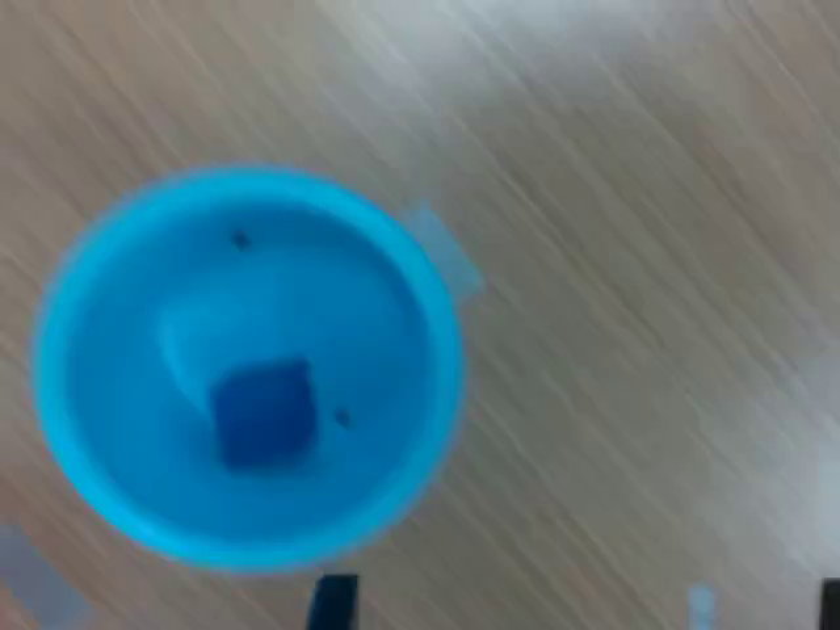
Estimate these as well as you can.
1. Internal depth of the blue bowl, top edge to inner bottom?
3 in.
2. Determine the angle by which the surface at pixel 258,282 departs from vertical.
86°.
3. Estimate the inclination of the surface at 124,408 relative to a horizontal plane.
89°.
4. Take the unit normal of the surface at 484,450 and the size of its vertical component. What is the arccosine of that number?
0°.
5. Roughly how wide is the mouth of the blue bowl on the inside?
4 in.
